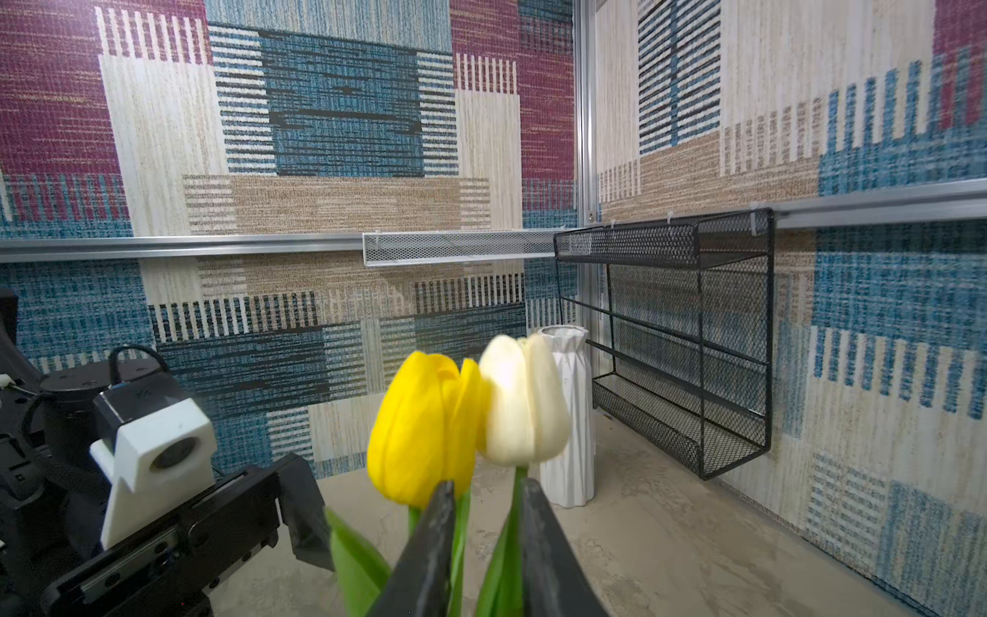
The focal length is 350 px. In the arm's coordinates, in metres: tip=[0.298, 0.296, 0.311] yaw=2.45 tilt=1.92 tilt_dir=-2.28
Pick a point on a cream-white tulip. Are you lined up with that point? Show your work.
Cream-white tulip: at (526, 435)
Spot straight below the gripper: (486, 559)
Offset right in the image ≈ 0.012 m
Offset up in the image ≈ 0.009 m
Image right, in the arm's axes = (cos(yaw), sin(yaw)) = (cos(2.45), sin(2.45)) = (-0.770, 0.638)
Image up, in the arm's axes = (-sin(yaw), cos(yaw)) = (-0.638, -0.770)
Move = offset right × image right + offset up × image up = 0.012 × (-0.770, 0.638) + 0.009 × (-0.638, -0.770) = (-0.015, 0.001) m
Goal = tip + move = (0.298, 0.296) + (-0.015, 0.001) = (0.283, 0.297) m
Length of the move = √((-0.015)² + 0.001²) = 0.015 m
Lined up (within 0.02 m)? 0.015 < 0.02, so yes
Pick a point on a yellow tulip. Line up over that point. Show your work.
Yellow tulip: at (423, 448)
Spot straight below the gripper: (486, 559)
Offset right in the image ≈ -0.016 m
Offset up in the image ≈ 0.002 m
Image right, in the arm's axes = (cos(yaw), sin(yaw)) = (cos(2.45), sin(2.45)) = (-0.770, 0.638)
Image up, in the arm's axes = (-sin(yaw), cos(yaw)) = (-0.638, -0.770)
Move = offset right × image right + offset up × image up = -0.016 × (-0.770, 0.638) + 0.002 × (-0.638, -0.770) = (0.011, -0.012) m
Goal = tip + move = (0.298, 0.296) + (0.011, -0.012) = (0.309, 0.284) m
Length of the move = √(0.011² + (-0.012)²) = 0.016 m
Lined up to begin with (within 0.02 m)? 0.016 < 0.02, so yes
